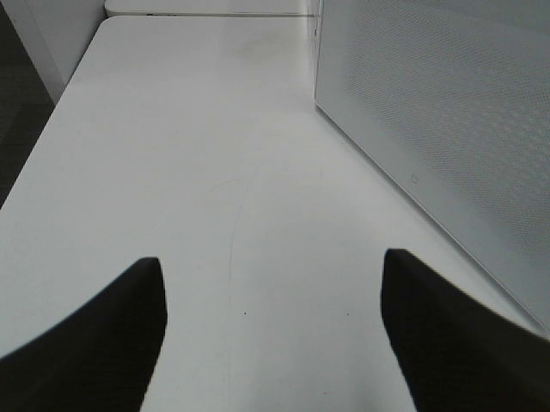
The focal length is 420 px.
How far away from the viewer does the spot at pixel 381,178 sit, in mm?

472 mm or so.

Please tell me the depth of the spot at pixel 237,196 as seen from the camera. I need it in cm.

Estimated at 46.0 cm.

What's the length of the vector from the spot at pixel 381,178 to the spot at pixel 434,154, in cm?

Straight line: 9.4 cm.

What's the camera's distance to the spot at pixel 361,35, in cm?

Close to 40.7 cm.

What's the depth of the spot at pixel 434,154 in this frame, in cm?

Estimated at 38.3 cm.

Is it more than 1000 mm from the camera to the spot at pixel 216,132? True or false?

False

